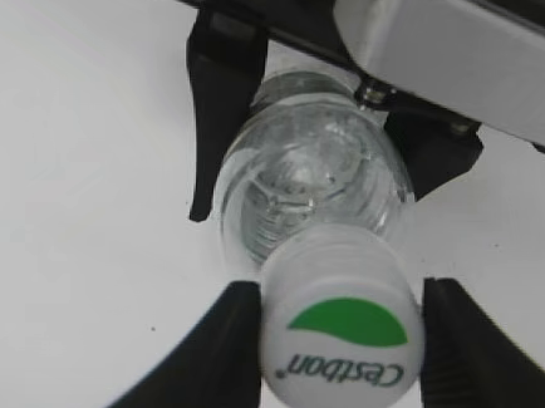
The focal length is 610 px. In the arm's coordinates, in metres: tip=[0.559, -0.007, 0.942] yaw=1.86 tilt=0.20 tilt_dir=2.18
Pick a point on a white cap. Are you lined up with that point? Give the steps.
White cap: pixel (342, 337)
Where the gripper would land: (343, 328)
Error right in the picture ~ -0.002 m
Error up in the picture ~ 0.006 m
Picture right, in the arm's axes = (cos(yaw), sin(yaw)) = (cos(1.86), sin(1.86)) = (-0.285, 0.958)
Picture up, in the arm's axes = (-sin(yaw), cos(yaw)) = (-0.958, -0.285)
Move = error right * picture right + error up * picture up = -0.002 * (-0.285, 0.958) + 0.006 * (-0.958, -0.285) = (-0.005, -0.004) m
Target = tip + move = (0.559, -0.007) + (-0.005, -0.004) = (0.554, -0.011) m
Distance to move = sqrt((-0.005)**2 + (-0.004)**2) = 0.006 m
Lined up (within 0.02 m)? 0.006 < 0.02, so yes
